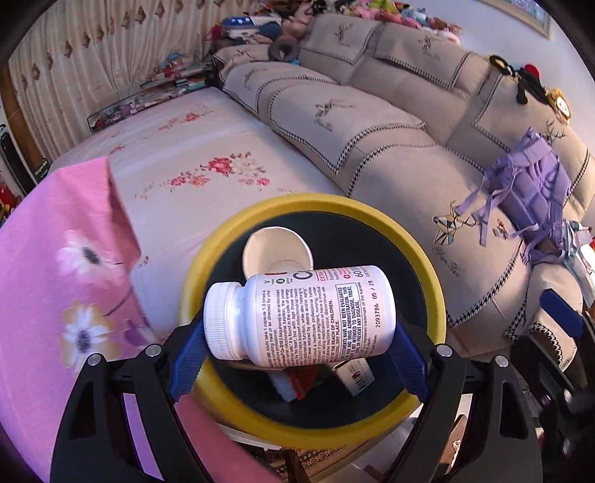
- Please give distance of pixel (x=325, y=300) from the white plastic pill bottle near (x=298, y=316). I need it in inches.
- 0.5 inches.
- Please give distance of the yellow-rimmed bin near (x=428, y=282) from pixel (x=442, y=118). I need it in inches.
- 42.3 inches.
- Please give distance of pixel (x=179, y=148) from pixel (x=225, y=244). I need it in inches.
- 46.1 inches.
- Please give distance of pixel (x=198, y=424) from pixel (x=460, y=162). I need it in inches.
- 43.5 inches.
